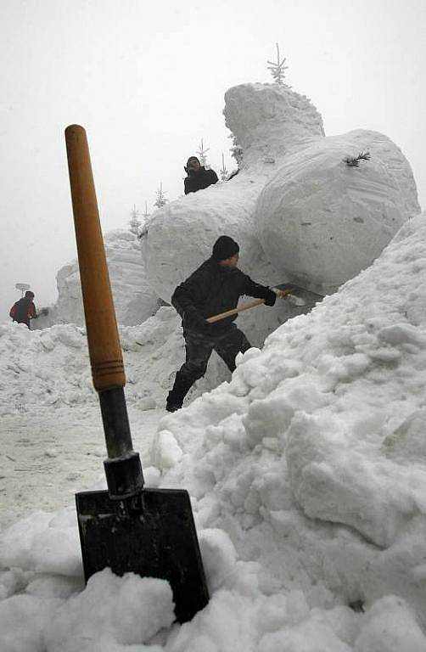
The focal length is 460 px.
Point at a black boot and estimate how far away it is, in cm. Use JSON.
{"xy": [178, 392], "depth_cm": 493.4}
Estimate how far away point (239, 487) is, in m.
1.887
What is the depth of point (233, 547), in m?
1.784
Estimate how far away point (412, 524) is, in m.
1.580
